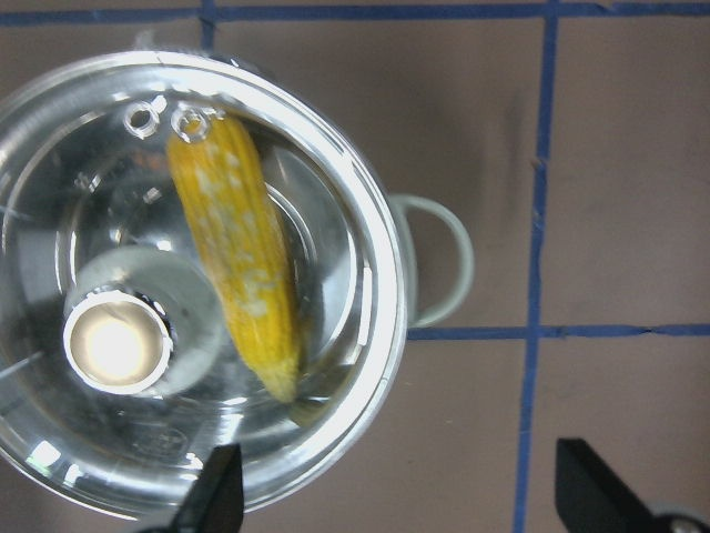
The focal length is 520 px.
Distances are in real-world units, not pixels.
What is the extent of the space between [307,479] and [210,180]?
17.2cm

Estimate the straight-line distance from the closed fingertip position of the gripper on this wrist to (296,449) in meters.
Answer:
0.14

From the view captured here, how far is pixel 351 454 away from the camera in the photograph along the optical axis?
423 millimetres

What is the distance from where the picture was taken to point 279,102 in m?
0.25

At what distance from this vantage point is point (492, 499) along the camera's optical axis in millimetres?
430

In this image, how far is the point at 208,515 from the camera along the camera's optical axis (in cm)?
11.3

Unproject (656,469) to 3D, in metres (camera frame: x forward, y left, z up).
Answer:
(0.426, -0.248, -0.168)

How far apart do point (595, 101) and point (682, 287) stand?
0.16 m

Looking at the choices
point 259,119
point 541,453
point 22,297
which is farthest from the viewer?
point 541,453

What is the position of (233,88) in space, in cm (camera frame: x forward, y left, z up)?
(24.8, 6.0, 8.6)

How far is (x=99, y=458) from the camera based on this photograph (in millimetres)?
292

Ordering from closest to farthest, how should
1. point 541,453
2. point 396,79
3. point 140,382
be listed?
point 140,382 < point 396,79 < point 541,453

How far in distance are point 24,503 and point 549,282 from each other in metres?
0.47

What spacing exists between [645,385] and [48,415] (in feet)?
1.38

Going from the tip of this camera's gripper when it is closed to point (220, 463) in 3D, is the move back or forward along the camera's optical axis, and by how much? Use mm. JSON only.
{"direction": "back", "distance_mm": 27}

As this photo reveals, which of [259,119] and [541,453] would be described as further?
[541,453]

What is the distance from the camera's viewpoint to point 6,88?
0.37 metres

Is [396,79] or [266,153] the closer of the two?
[266,153]

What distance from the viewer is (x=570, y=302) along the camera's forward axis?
40.0cm

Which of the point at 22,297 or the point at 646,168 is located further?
the point at 646,168

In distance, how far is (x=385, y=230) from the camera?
0.26m

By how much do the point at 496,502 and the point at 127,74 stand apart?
0.41 m

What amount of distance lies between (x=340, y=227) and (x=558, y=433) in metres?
0.25

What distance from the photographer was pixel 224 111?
283 mm

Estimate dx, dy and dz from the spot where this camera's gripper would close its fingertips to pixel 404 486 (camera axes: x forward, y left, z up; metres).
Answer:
(0.268, -0.027, -0.125)

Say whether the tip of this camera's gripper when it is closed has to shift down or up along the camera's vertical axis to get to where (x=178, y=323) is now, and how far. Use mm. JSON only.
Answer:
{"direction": "up", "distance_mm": 34}

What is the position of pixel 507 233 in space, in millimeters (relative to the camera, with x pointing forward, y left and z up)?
(390, -113, 25)
